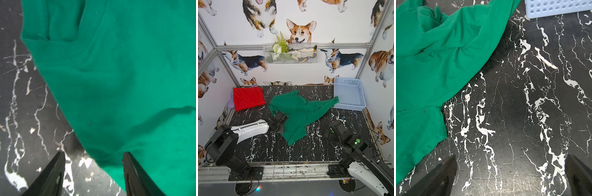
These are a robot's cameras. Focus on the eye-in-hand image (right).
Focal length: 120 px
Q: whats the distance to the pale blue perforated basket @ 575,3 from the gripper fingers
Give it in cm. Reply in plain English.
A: The separation between the fingertips and the pale blue perforated basket @ 575,3 measures 34 centimetres.
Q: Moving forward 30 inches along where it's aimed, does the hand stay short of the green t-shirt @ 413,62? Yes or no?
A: no
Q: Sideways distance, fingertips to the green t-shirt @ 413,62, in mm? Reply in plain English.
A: Laterally, the green t-shirt @ 413,62 lies away from the gripper tips by 284 millimetres left.
